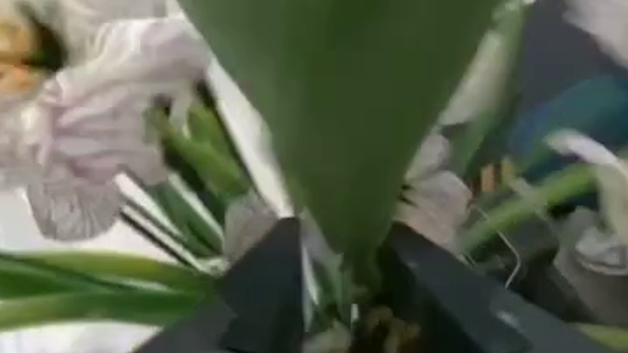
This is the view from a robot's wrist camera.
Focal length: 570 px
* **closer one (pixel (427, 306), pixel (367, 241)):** pixel (427, 306)
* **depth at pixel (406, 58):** 0.083 metres
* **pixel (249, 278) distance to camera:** 0.079 metres
